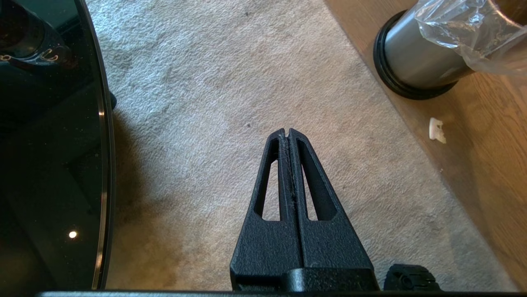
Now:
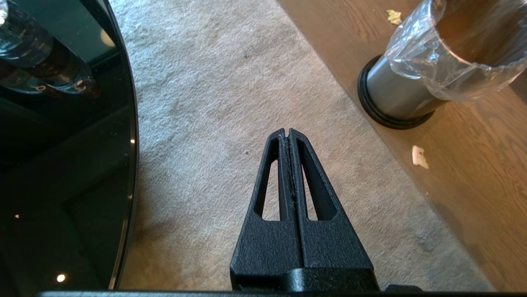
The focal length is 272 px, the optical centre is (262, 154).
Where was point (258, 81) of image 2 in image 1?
[261, 43]
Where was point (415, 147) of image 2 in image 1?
[433, 120]
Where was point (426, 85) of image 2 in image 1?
[463, 55]
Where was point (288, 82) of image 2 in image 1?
[295, 44]
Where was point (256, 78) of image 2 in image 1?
[259, 39]
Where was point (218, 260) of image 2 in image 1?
[220, 237]
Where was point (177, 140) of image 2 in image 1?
[172, 111]
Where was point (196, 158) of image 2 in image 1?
[193, 131]
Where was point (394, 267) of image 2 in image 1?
[400, 245]
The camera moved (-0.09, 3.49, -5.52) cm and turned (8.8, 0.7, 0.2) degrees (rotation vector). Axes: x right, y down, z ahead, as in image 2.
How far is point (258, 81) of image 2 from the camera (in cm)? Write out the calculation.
Same point in image 1: (261, 43)
Lens distortion: small
With the camera's turn undone = (261, 43) rotated by (-8.8, -0.7, -0.2) degrees = (258, 89)
Parallax in y = 89 - 81 = 8 px, too small to triangulate
Depth by eye: about 75.8 cm
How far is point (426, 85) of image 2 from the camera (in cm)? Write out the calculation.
Same point in image 1: (463, 55)
Lens distortion: small
With the camera's turn undone = (463, 55) rotated by (-8.8, -0.7, -0.2) degrees = (449, 100)
Parallax in x = 449 - 426 = 23 px
Pixels from centre = 449 - 262 = 187 px
Depth = (focal length * move right - pixels from centre * move ahead) / parallax = (272 * (-0.09) - 187 * (-5.52)) / 23 = (-24.48 - (-1032.24)) / 23 = 1007.76 / 23 = 43.8 cm
